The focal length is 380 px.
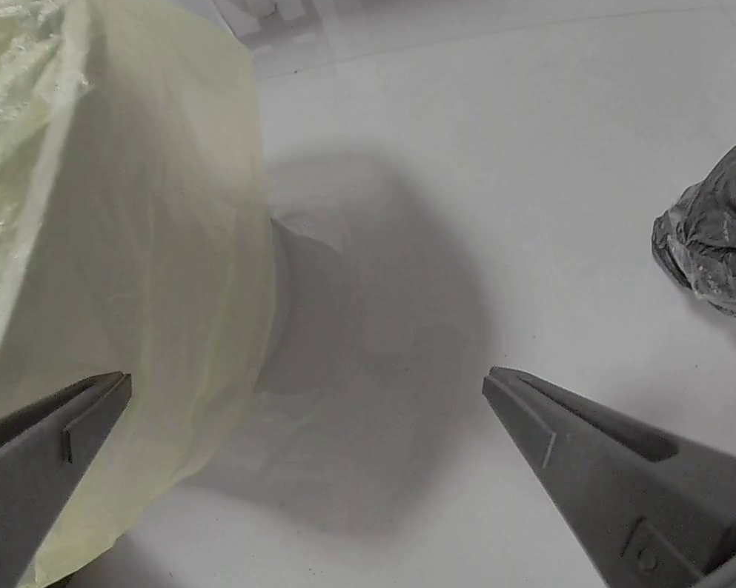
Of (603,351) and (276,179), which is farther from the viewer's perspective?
(276,179)

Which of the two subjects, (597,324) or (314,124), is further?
(314,124)

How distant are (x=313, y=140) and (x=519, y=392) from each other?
0.926 feet

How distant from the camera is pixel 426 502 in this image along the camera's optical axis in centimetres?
27.1

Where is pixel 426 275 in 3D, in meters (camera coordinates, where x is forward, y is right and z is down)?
(0.289, 0.043, -0.013)

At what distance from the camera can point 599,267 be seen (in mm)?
271

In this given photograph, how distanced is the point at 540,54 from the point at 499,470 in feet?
1.11

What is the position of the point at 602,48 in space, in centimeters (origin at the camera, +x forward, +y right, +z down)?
(28.5, 23.0, -20.8)

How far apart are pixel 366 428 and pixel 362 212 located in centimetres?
16.1

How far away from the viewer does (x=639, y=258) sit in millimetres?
267

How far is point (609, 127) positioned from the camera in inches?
10.95

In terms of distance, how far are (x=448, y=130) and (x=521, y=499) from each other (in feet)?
0.93

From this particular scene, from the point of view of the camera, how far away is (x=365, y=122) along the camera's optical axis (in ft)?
1.01

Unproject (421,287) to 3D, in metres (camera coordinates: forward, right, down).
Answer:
(0.288, 0.039, -0.004)

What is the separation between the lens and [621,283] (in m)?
0.27

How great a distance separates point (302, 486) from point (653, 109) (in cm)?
41.5

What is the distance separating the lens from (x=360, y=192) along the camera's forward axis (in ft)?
0.99

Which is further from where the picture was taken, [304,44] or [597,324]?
[304,44]

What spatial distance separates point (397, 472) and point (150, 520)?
217 mm

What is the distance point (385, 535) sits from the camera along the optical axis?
0.27 meters

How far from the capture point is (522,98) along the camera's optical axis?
292mm
